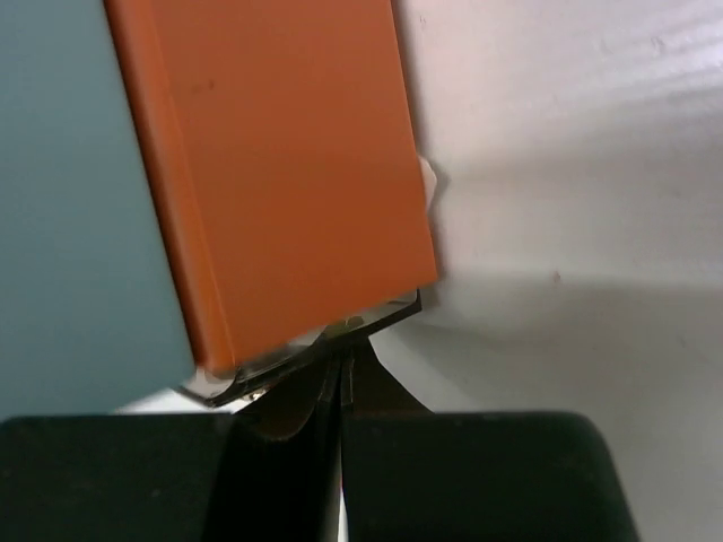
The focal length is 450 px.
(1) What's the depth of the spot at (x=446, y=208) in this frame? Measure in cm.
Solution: 12.6 centimetres.
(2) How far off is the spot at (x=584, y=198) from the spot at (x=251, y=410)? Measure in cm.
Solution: 8.3 centimetres.
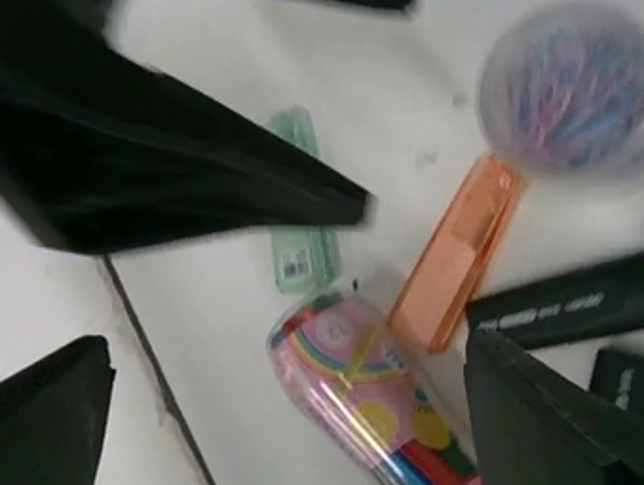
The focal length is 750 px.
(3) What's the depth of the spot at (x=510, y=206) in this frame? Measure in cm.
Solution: 29.7 centimetres.
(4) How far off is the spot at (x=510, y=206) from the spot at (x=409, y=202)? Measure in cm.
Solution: 4.7 centimetres.
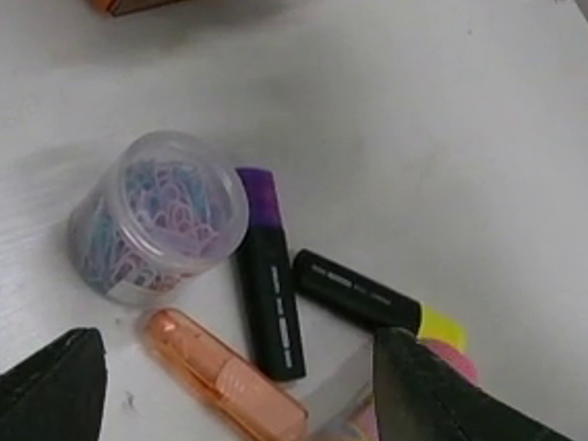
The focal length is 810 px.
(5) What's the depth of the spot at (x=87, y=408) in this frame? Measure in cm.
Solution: 13.8 centimetres.
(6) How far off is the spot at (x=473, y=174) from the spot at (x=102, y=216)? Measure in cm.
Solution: 28.8 centimetres.
